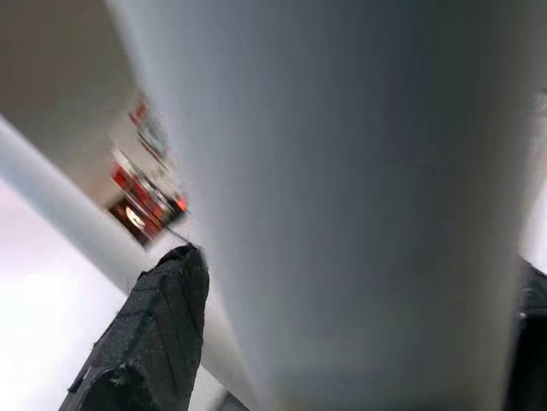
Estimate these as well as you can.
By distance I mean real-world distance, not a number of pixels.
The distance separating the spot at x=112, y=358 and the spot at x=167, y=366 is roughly 1.2 cm.
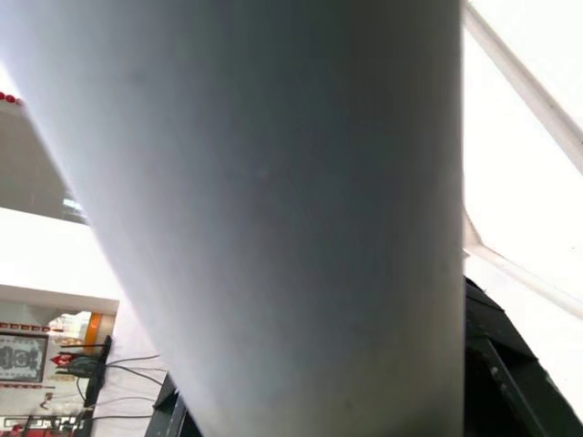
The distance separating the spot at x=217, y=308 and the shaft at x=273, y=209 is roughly 1.9 cm.
